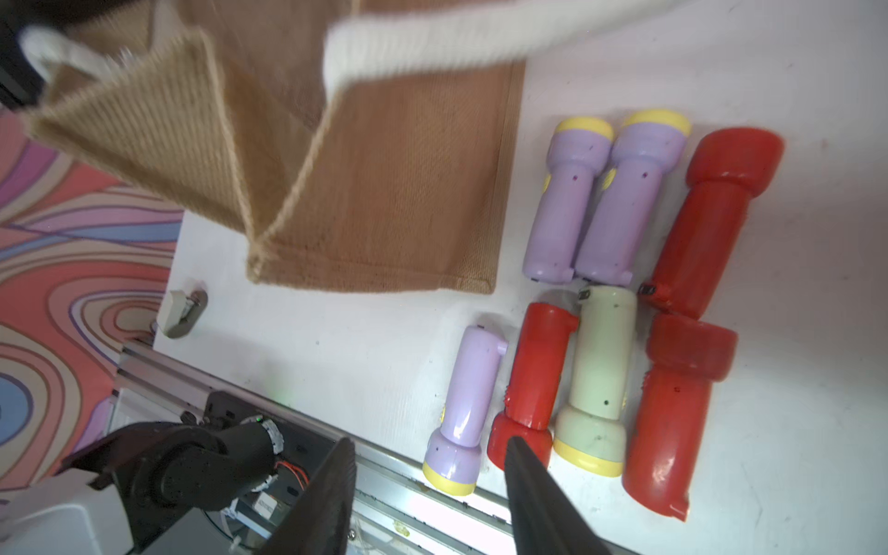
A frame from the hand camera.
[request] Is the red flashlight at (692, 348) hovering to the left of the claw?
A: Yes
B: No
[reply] B
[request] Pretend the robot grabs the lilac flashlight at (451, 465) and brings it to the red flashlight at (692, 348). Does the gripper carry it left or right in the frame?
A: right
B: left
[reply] A
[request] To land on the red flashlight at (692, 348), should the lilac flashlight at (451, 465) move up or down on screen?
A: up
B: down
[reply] A
